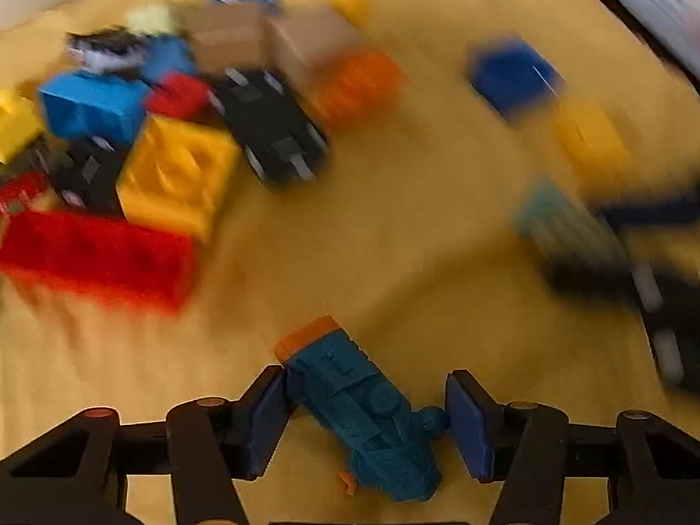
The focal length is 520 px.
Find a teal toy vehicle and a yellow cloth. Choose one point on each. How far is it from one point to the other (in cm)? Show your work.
Teal toy vehicle: at (361, 410), depth ≈ 13.6 cm
Yellow cloth: at (402, 203), depth ≈ 19.4 cm
Offset in the image plane ≈ 6.5 cm
Depth offset = 19.4 - 13.6 = 5.8 cm
Straight-line distance = √(offset in the image plane² + depth offset²) = √(6.5² + 5.8²) = 8.7 cm
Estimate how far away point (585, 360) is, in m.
0.173
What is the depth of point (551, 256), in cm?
18.0
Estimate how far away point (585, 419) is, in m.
0.163
